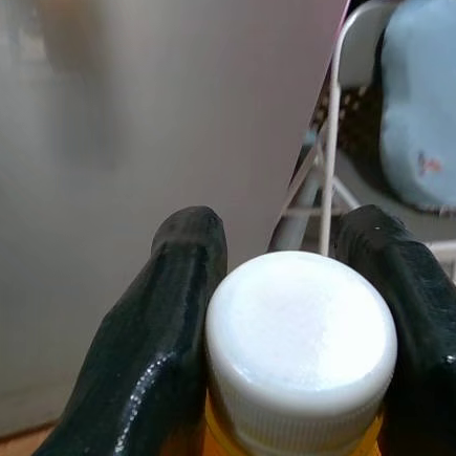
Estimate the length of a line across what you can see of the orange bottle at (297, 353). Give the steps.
True size: about 2.8 cm
Opposite edges: (207, 353), (396, 353)
Size in the image = 396 - 207 = 189 px
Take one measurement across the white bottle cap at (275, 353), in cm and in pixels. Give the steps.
True size: about 2.8 cm
Opposite edges: (207, 353), (396, 353)
Size in the image = 396 - 207 = 189 px
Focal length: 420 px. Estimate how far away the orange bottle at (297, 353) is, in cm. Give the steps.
Distance from the camera = focal length * true size / size in the image = 420 * 2.8 / 189 = 6.2 cm
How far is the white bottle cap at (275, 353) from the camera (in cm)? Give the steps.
Distance from the camera = focal length * true size / size in the image = 420 * 2.8 / 189 = 6.2 cm
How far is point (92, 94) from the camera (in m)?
0.33
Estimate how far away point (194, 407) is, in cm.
6.2
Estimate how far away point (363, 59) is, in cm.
88.9
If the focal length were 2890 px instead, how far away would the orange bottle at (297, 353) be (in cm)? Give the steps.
Distance from the camera = focal length * true size / size in the image = 2890 * 2.8 / 189 = 42.8 cm
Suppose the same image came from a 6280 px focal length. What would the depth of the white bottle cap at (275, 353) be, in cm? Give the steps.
Distance from the camera = focal length * true size / size in the image = 6280 * 2.8 / 189 = 93.0 cm
